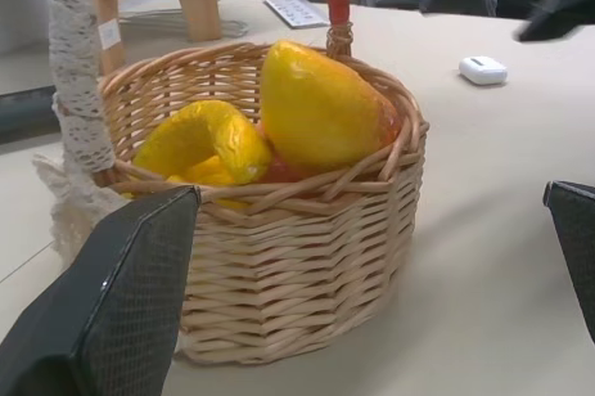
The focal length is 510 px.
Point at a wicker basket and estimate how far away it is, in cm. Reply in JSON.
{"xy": [294, 265], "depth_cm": 20.6}
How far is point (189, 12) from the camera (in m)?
0.714
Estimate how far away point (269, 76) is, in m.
0.216
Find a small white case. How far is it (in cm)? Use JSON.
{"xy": [483, 71], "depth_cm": 56.5}
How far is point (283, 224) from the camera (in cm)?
19.6
